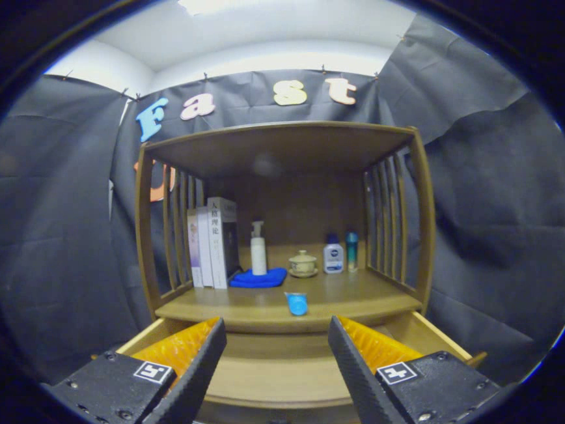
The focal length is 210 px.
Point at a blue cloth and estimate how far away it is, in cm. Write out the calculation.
Position in the image: (245, 281)
Edge pixels: (231, 281), (286, 276)
Size in pixels = √((286 - 231)² + (281 - 276)²) = 55 px
Physical size ≈ 15.4 cm
Distance from the camera = focal length · physical size / size in pixels = 210 · 15.4 / 55 = 58.8 cm
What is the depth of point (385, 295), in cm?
39.6
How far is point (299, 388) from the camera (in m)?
0.265
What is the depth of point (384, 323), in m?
0.411
